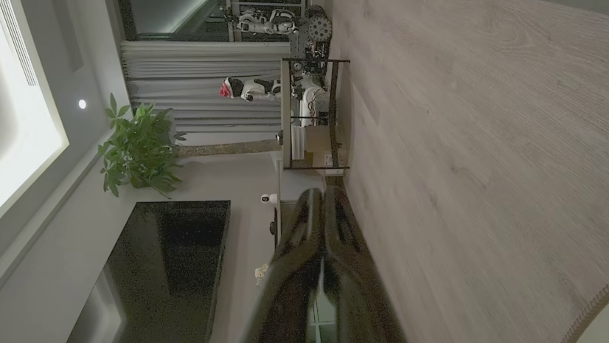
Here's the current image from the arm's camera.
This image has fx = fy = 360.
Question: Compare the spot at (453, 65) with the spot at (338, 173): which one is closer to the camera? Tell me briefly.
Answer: The spot at (453, 65), by the look of it.

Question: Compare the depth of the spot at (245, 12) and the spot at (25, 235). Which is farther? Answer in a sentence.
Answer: I'd go with the spot at (245, 12).

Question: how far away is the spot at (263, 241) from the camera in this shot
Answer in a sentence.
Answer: Its depth is about 268 centimetres.

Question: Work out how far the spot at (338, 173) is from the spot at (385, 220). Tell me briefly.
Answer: Close to 108 centimetres.

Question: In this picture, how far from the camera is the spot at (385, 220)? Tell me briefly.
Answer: About 174 centimetres.

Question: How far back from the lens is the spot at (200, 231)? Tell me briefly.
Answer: Maybe 269 centimetres.

